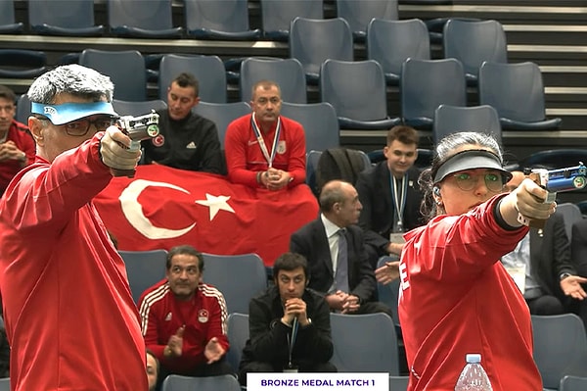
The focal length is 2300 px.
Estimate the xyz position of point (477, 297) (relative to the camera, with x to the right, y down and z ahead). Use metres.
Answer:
(0.52, 0.29, 6.51)

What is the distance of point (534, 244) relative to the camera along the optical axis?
14937mm

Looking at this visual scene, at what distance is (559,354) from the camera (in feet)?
45.9

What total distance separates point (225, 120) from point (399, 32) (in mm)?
3064

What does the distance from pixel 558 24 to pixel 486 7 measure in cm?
72

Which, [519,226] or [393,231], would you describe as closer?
[519,226]

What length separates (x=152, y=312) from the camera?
13211 millimetres

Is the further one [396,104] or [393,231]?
[396,104]

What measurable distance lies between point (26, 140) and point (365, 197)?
2.37m

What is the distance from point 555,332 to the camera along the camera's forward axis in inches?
551

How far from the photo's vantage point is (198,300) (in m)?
13.4

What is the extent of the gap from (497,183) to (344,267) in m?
7.99

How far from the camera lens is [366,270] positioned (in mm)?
14711

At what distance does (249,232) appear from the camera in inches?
616

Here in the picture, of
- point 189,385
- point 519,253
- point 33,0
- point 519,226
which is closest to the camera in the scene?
point 519,226

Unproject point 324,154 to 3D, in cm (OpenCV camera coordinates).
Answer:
(22, -29, 1630)

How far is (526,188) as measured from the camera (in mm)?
5184

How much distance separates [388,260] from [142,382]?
8.77 metres

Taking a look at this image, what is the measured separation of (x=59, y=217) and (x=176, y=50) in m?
14.5

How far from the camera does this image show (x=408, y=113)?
63.6 feet

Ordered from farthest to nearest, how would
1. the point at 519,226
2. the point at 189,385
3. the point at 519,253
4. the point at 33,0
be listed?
the point at 33,0 → the point at 519,253 → the point at 189,385 → the point at 519,226

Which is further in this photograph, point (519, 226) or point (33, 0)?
point (33, 0)

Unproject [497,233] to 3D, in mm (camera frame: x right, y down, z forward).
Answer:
(514, 96, 5785)
